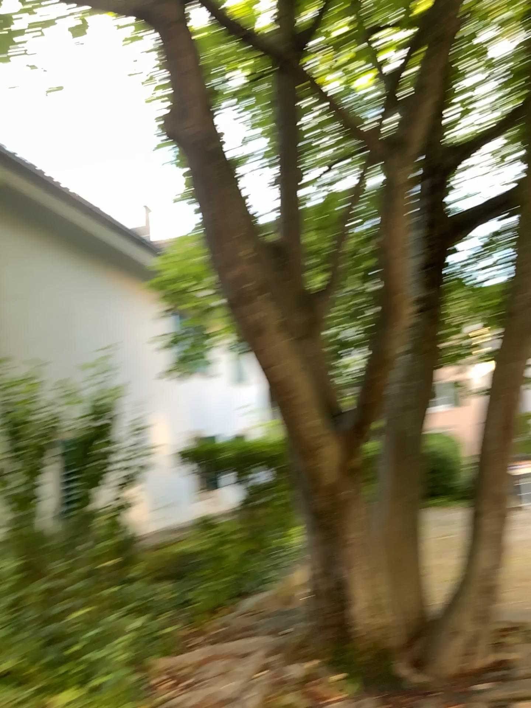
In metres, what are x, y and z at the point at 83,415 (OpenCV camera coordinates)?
(-1.33, 0.50, 4.35)

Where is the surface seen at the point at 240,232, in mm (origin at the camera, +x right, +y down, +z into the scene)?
(-106, -509, 2639)

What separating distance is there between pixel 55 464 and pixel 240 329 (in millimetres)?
2207

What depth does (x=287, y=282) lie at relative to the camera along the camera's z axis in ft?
8.84

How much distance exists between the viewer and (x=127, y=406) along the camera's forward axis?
4.64m

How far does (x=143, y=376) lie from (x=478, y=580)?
2.86 metres

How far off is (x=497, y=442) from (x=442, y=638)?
1.16 metres

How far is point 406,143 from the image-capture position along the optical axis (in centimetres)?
238

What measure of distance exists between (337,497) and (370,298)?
3.83ft

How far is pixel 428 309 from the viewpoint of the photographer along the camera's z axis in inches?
104

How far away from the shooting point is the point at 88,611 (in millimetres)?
3395

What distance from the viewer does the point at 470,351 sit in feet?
13.2

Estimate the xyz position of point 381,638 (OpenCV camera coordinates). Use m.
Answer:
(0.67, 1.66, 3.36)

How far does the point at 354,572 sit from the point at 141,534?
5.55ft

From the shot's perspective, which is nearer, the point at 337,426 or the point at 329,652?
the point at 337,426

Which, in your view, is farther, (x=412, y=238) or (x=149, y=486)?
(x=149, y=486)

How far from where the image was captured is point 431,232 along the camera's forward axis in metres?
2.50

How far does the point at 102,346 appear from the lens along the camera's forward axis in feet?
15.0

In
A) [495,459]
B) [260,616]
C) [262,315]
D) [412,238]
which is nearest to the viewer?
[412,238]

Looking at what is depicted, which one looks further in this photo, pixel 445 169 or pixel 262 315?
pixel 262 315

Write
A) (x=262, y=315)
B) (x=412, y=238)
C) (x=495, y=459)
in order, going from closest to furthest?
1. (x=412, y=238)
2. (x=262, y=315)
3. (x=495, y=459)

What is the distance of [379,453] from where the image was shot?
10.4ft

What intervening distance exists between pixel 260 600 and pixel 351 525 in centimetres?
172
